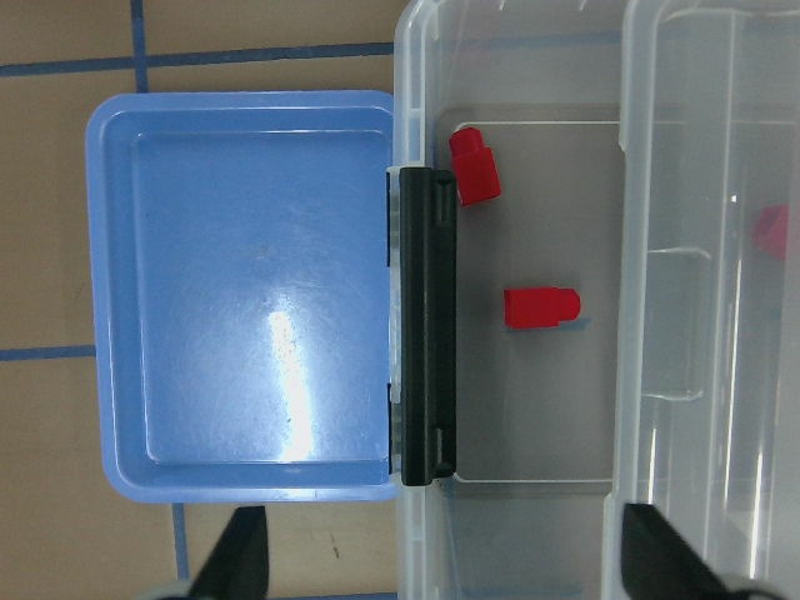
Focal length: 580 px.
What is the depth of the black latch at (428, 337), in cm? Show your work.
Real size ≈ 17.6 cm
Endpoints: (428, 169), (428, 484)
Apparent size = 484 − 169 = 315 px
Depth = focal length × real size / apparent size = 580 × 17.6 / 315 = 32.4 cm
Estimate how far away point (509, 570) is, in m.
0.511
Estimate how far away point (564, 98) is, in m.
0.478
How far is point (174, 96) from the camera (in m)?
0.460
